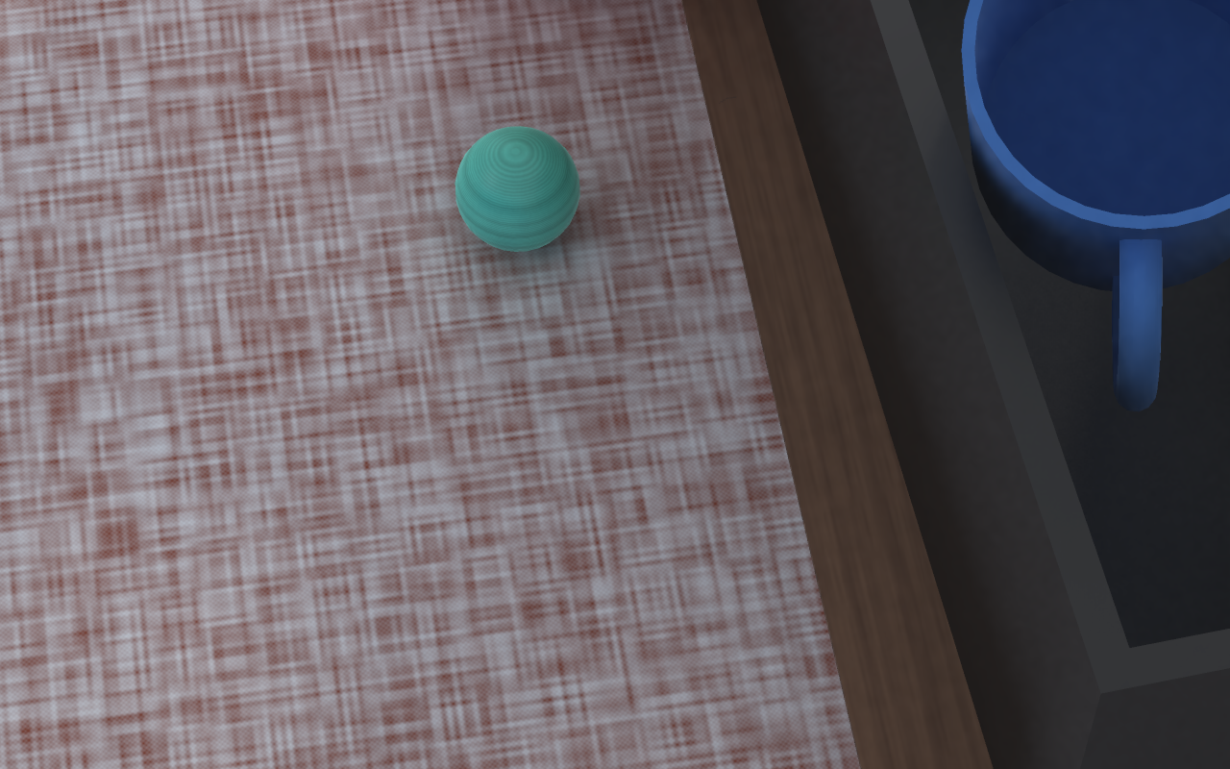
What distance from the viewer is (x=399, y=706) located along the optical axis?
816mm

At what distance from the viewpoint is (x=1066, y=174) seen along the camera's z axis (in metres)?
0.84

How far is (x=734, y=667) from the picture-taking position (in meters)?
0.82

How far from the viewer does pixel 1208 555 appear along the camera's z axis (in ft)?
2.73

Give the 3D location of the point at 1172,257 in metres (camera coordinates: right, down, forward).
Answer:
(0.136, -0.031, 0.777)

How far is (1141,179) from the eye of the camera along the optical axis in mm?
835

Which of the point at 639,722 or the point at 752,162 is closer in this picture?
the point at 639,722

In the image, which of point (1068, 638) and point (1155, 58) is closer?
point (1068, 638)

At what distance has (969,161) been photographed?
0.90m

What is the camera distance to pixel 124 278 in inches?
34.95

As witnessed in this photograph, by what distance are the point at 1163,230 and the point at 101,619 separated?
0.29 metres

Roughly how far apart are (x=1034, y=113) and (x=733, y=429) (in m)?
0.12

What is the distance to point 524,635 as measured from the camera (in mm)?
827

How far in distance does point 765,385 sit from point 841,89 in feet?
0.28

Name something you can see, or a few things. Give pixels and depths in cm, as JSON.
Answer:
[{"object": "mug", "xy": [1106, 146], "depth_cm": 83.7}]

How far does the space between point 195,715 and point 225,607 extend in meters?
0.03

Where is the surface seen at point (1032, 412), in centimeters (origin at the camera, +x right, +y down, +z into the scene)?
(9.4, 0.6, 71.9)

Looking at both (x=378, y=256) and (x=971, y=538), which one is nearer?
(x=971, y=538)
